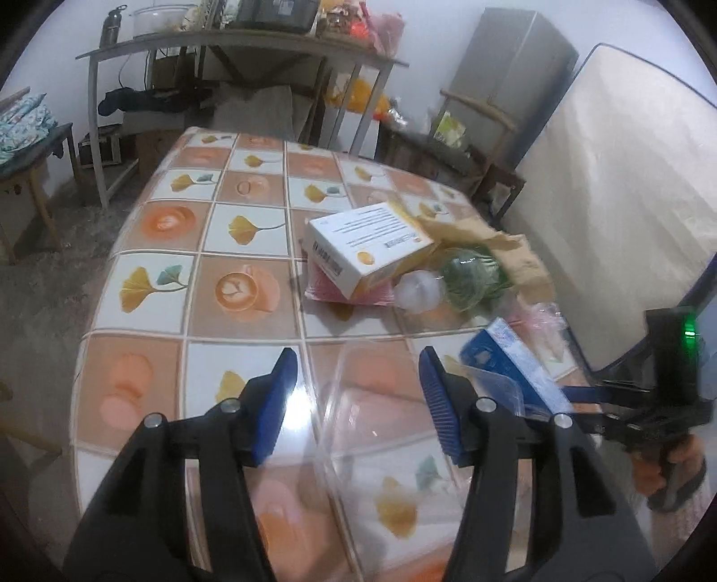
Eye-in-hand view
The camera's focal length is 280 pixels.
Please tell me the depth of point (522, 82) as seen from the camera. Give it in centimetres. Around 127.3 centimeters.
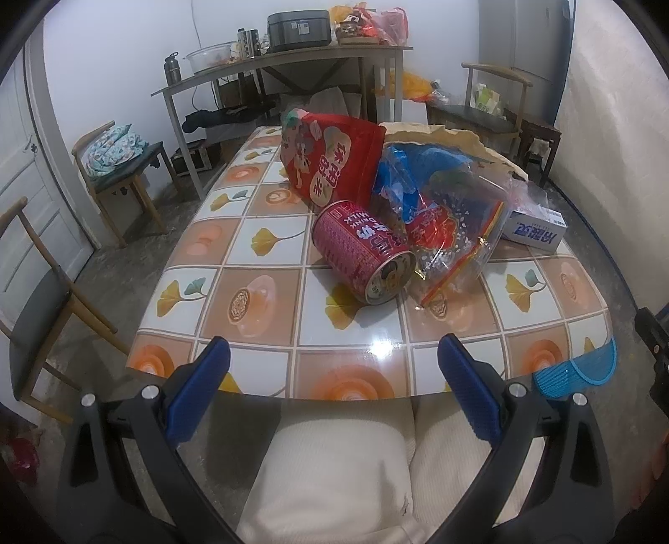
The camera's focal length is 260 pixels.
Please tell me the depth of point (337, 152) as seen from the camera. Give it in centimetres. Around 29.4 centimeters.
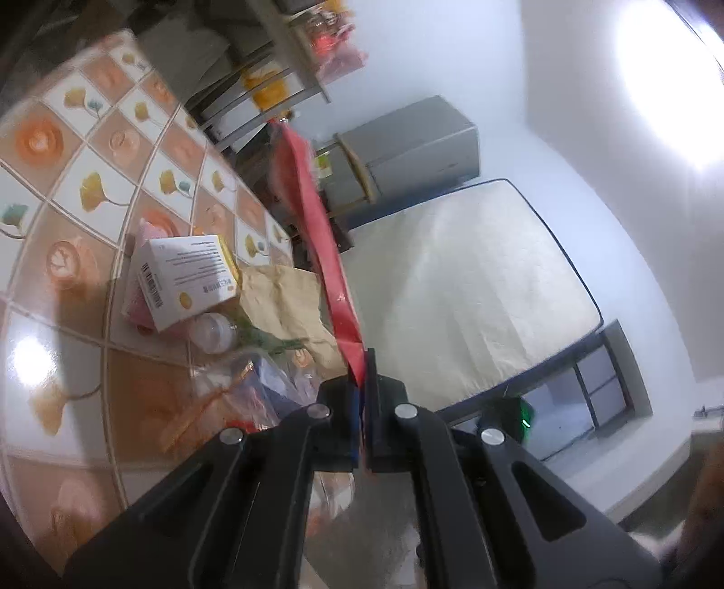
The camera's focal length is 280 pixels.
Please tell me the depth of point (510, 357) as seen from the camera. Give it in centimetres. Around 154.4 centimeters.
